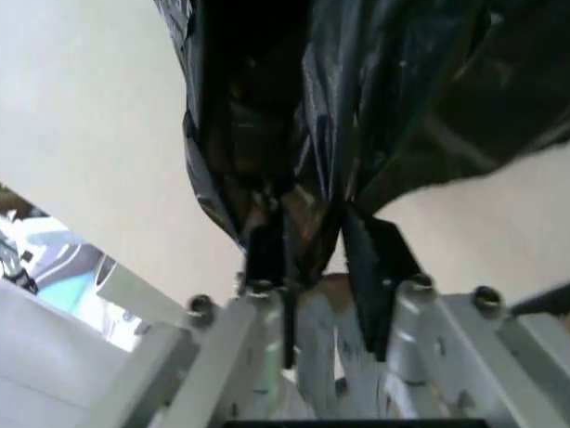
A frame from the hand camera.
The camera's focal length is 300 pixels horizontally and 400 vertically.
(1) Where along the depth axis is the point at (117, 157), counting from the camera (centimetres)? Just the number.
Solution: 38.1
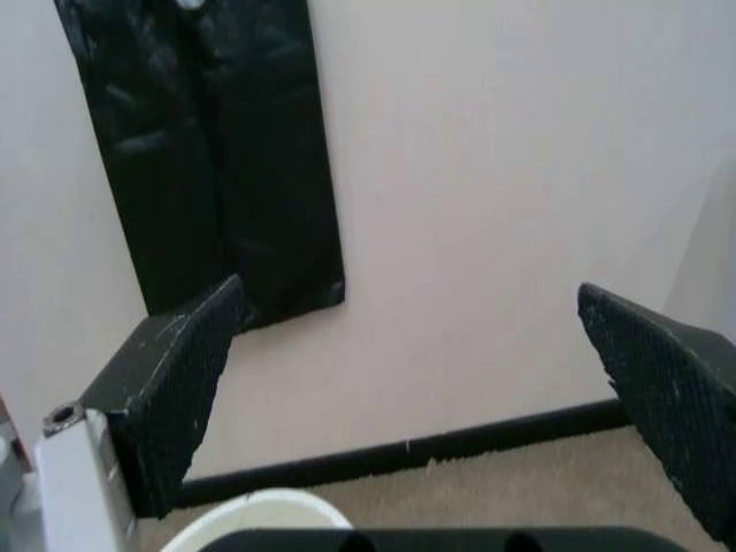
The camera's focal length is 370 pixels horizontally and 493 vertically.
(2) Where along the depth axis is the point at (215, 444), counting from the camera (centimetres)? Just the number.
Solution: 76.2
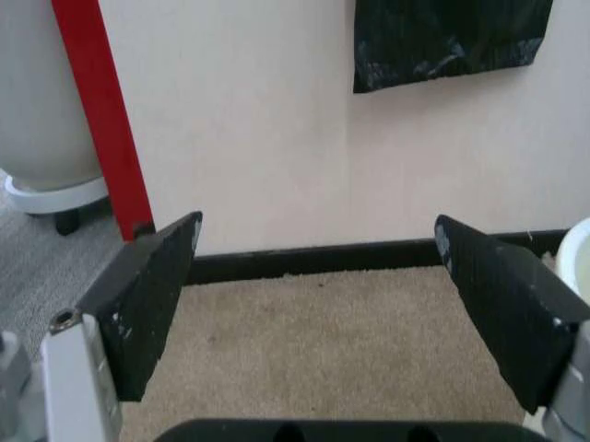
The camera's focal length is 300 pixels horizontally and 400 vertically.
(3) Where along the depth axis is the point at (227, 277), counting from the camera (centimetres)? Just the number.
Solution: 64.9
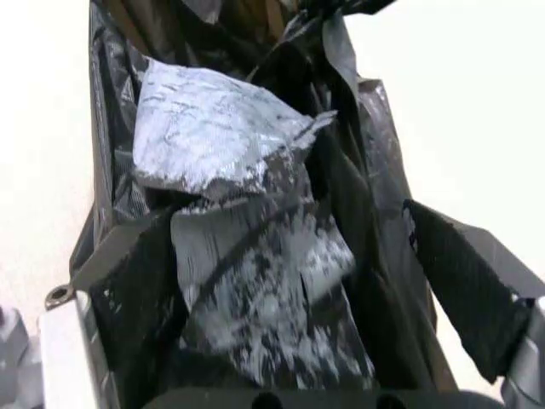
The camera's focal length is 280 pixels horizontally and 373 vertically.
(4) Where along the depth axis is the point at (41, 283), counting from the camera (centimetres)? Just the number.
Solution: 20.4
